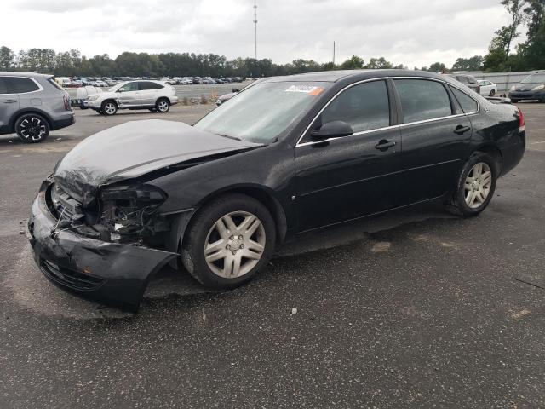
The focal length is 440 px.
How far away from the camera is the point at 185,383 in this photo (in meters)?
2.27

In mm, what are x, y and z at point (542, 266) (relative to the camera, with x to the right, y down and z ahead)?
(2246, 515, 3654)

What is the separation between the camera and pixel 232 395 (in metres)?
2.17

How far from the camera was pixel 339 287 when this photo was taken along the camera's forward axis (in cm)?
329

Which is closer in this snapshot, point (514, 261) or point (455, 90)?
point (514, 261)

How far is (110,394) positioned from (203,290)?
45.0 inches

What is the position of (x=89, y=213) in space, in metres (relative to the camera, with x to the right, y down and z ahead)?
(-1.22, 0.06, 2.93)

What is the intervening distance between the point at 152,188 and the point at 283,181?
1006mm

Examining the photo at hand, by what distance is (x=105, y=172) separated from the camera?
2949 millimetres

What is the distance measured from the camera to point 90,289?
106 inches

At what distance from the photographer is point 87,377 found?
7.57 ft

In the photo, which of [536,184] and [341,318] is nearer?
[341,318]

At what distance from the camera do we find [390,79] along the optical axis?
4.11 m

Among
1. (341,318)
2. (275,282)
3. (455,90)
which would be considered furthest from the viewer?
(455,90)

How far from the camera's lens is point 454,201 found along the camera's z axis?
4746 mm

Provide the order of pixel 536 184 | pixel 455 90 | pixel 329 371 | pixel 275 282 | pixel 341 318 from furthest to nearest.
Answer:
pixel 536 184 > pixel 455 90 > pixel 275 282 > pixel 341 318 > pixel 329 371

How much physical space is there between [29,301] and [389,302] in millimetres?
2543

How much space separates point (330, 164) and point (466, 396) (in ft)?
6.42

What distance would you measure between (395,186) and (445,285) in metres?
1.06

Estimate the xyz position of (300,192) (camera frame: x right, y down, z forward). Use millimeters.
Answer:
(217, -97, 3438)

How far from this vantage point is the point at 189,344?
2.60m

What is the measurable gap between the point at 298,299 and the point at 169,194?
1.16m

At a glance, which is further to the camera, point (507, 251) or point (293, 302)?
point (507, 251)
